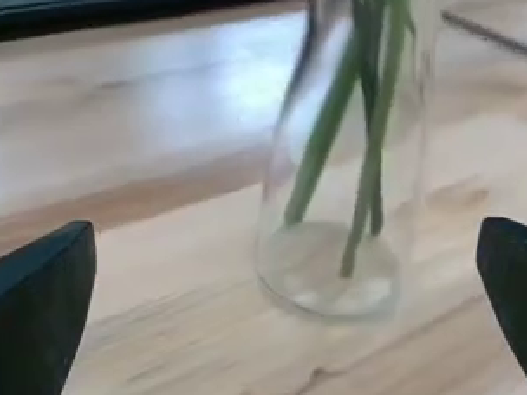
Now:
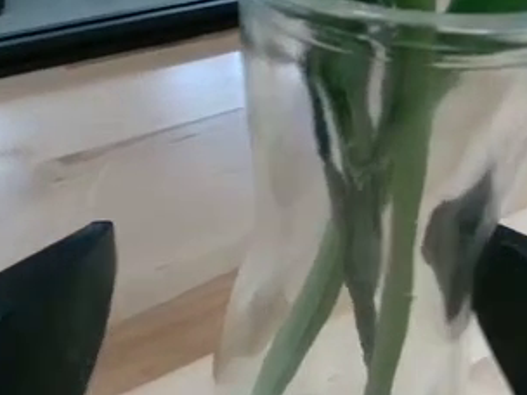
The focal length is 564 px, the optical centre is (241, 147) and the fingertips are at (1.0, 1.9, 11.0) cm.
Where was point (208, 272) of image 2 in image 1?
[197, 159]
